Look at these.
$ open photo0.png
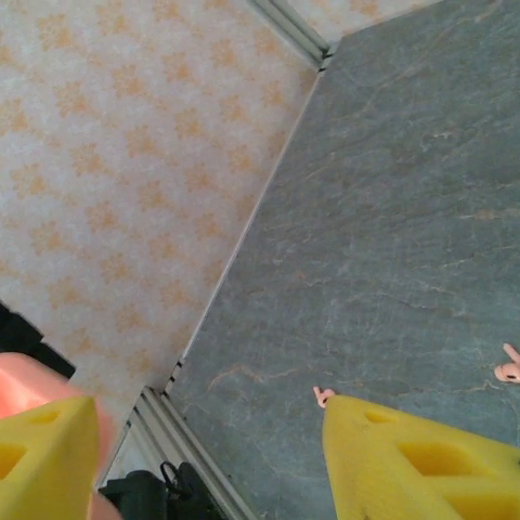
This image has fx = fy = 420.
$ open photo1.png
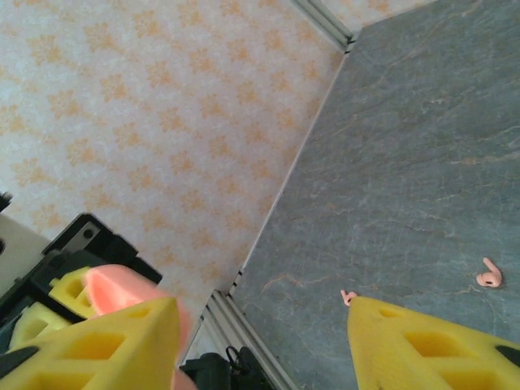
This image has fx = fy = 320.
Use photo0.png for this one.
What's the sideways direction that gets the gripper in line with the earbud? right
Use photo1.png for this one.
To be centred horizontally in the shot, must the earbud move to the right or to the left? left
